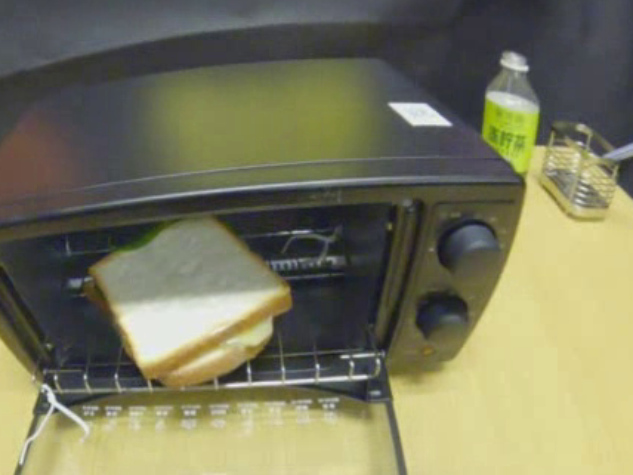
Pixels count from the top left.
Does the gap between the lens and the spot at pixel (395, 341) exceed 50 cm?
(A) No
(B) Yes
A
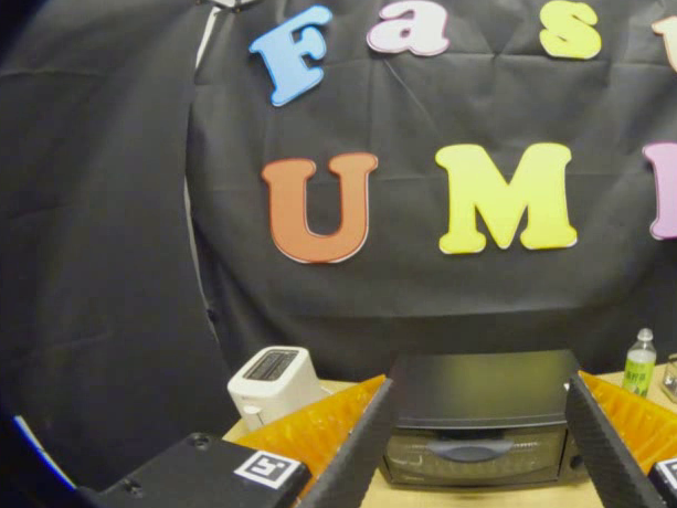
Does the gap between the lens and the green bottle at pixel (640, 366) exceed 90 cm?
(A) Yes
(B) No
B
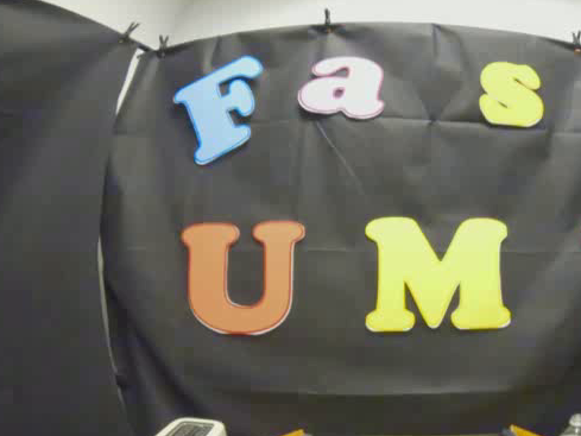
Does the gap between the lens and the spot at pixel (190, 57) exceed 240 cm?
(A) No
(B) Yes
A
